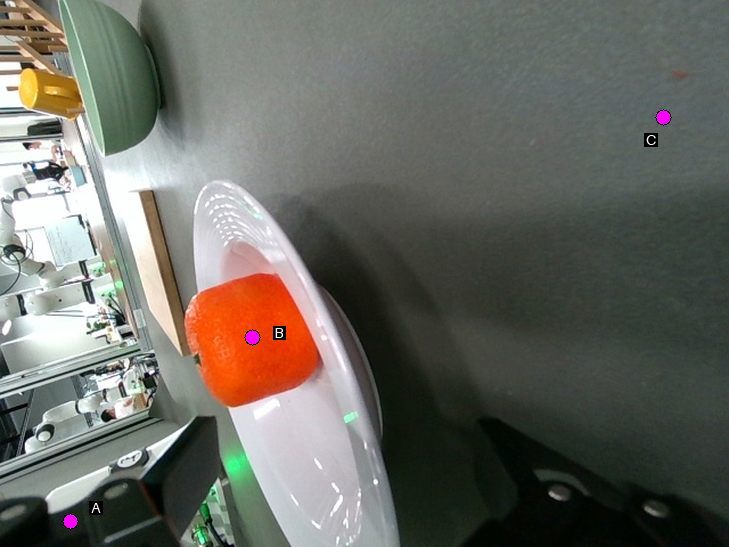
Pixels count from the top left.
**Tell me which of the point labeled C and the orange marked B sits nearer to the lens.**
point labeled C

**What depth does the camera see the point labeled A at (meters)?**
0.101

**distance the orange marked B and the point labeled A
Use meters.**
0.097

